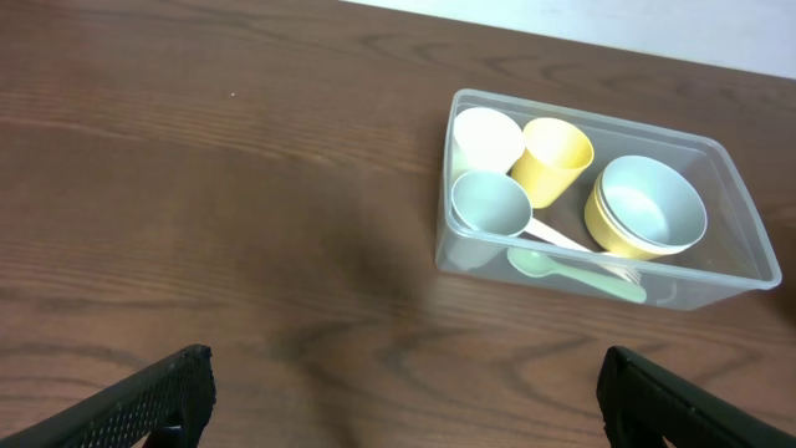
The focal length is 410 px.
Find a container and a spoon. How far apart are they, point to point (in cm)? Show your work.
Container: at (684, 269), depth ≈ 35.2 cm
Spoon: at (529, 261), depth ≈ 37.5 cm
Gap in the image plane ≈ 13.1 cm
Depth gap = 37.5 - 35.2 = 2.3 cm
Straight-line distance = √(gap in the image plane² + depth gap²) = √(13.1² + 2.3²) = 13.3 cm
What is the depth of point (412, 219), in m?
0.456
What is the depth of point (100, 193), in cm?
41.6
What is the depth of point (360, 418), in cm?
34.4
